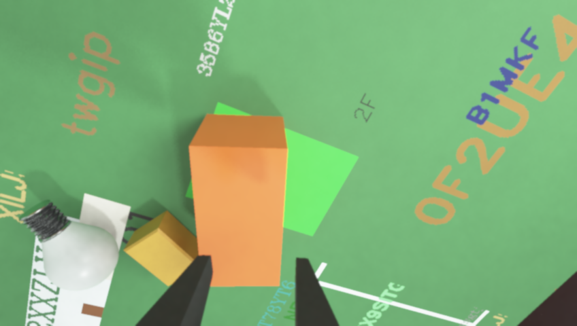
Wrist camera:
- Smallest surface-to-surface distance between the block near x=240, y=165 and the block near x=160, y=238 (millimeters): 9
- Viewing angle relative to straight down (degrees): 27
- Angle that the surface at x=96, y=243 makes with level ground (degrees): 80
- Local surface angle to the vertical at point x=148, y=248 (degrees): 90
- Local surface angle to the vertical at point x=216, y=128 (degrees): 0
